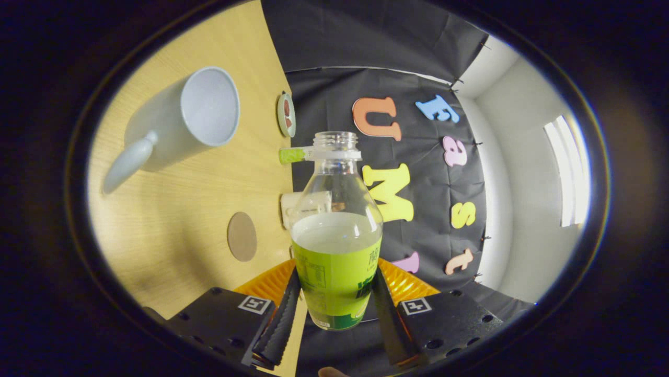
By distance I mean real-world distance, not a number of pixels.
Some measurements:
The distance separating the spot at pixel (410, 220) and the spot at pixel (421, 246) is roughly 20.2 centimeters.
When the spot at pixel (399, 126) and the spot at pixel (300, 232) are compared by distance to the camera, the closer is the spot at pixel (300, 232).
The spot at pixel (410, 220) is at a depth of 85.3 centimeters.
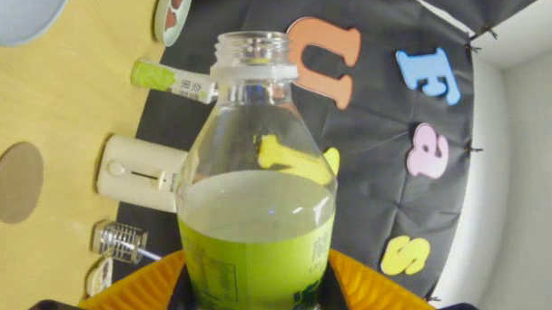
The distance separating the spot at pixel (256, 117) and the spot at pixel (440, 268) is roughly 142.7 centimeters.
When the spot at pixel (256, 117) and the spot at pixel (432, 92) are compared by distance to the camera, the closer is the spot at pixel (256, 117).
The spot at pixel (358, 173) is at a depth of 94.5 centimeters.
